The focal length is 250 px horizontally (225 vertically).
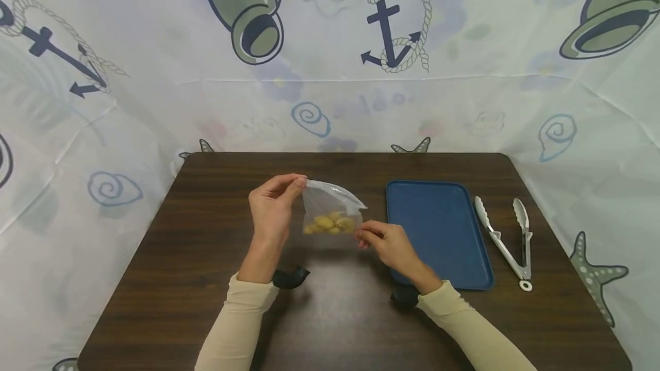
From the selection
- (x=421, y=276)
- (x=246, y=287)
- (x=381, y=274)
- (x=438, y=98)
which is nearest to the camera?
(x=246, y=287)

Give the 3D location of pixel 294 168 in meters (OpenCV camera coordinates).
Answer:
(-0.144, -0.066, 0.831)

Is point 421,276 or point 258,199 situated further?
point 421,276

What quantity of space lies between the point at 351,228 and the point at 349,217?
0.098 ft

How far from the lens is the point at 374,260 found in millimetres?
569

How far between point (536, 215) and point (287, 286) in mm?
645

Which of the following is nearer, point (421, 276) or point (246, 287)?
point (246, 287)

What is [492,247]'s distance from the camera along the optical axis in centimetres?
57.8

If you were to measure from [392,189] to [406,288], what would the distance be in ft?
0.918

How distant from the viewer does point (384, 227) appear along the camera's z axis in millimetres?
460

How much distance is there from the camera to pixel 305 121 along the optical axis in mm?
680

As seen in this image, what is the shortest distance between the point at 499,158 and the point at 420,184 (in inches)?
11.79

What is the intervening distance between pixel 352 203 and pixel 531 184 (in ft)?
1.899

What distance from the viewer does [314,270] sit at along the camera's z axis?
1.819ft

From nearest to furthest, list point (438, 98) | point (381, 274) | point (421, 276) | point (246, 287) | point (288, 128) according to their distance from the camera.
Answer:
point (246, 287), point (421, 276), point (381, 274), point (438, 98), point (288, 128)

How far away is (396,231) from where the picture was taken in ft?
1.486

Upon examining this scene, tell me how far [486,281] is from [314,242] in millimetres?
390

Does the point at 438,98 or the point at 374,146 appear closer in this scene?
the point at 438,98

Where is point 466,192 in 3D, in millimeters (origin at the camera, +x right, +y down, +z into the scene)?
(350, 21, 676)

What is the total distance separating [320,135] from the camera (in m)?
0.732

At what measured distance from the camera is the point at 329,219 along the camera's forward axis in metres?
0.463

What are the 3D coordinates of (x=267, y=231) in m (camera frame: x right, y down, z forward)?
(-0.102, 0.073, 0.358)

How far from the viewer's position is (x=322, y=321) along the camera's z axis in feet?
1.615
